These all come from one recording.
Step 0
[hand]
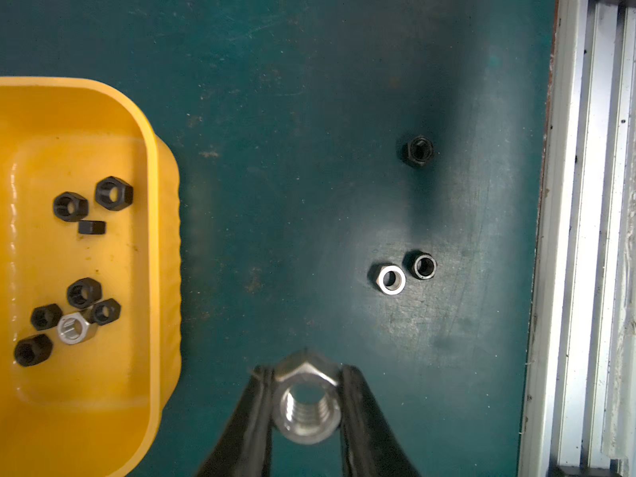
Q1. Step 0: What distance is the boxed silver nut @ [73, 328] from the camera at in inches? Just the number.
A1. 8.6

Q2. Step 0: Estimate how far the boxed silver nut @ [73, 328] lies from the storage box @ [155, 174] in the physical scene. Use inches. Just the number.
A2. 6.2

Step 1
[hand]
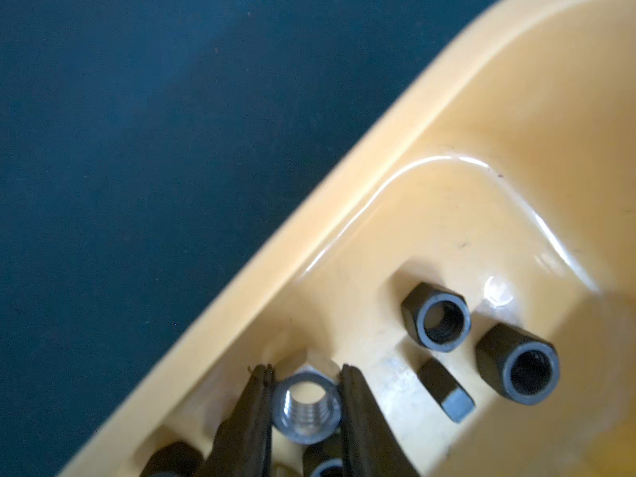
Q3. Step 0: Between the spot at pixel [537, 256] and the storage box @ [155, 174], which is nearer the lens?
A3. storage box @ [155, 174]

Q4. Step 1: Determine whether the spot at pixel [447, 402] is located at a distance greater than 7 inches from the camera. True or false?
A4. false

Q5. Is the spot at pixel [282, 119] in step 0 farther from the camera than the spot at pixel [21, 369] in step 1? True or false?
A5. true

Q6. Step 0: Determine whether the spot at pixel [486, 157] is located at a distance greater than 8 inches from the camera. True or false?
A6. true

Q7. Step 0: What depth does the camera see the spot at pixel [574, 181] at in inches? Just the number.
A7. 10.2

